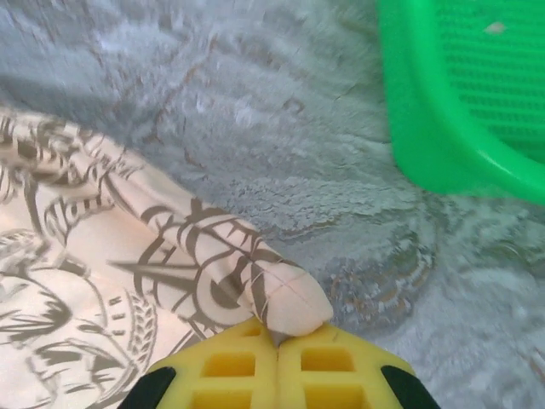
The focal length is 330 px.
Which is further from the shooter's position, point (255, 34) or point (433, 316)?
point (255, 34)

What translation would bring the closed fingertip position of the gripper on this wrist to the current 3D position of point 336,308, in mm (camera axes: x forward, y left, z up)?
(104, -37, -26)

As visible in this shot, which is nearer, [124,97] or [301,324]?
[301,324]

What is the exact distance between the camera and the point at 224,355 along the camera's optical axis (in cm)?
7.1

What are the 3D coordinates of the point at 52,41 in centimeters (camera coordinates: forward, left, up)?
(22.3, 15.0, 11.1)

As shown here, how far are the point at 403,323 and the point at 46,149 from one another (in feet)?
0.744

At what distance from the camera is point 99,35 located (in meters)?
0.230

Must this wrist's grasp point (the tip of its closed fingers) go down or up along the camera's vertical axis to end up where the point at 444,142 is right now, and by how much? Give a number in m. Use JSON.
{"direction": "up", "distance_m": 0.061}

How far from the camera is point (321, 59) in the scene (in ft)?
0.816

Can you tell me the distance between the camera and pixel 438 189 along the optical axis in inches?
8.25

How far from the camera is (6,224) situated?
0.596 feet

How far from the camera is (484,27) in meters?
0.270

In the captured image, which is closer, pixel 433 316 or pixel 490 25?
pixel 433 316

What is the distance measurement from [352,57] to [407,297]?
0.178m

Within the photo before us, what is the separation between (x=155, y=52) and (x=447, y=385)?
0.285 m

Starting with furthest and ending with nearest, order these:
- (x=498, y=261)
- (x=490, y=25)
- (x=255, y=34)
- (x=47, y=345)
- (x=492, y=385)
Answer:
(x=490, y=25) → (x=255, y=34) → (x=498, y=261) → (x=492, y=385) → (x=47, y=345)

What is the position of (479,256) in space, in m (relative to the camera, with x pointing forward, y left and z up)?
(0.219, -0.137, -0.034)

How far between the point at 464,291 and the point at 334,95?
15.9cm

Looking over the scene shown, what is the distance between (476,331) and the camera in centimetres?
20.4

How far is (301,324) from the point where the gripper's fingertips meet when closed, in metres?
0.018

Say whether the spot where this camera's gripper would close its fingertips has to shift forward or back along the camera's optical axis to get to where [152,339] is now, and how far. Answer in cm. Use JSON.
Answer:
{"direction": "forward", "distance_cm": 8.7}

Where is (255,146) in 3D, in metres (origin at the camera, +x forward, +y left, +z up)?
(0.221, 0.012, 0.039)

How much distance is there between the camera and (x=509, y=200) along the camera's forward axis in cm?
23.5

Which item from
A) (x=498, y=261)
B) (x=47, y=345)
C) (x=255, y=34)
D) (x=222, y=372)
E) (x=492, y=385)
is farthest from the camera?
(x=255, y=34)

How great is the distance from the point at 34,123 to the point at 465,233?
271 mm

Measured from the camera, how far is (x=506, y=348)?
0.204 m

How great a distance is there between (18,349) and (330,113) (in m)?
0.231
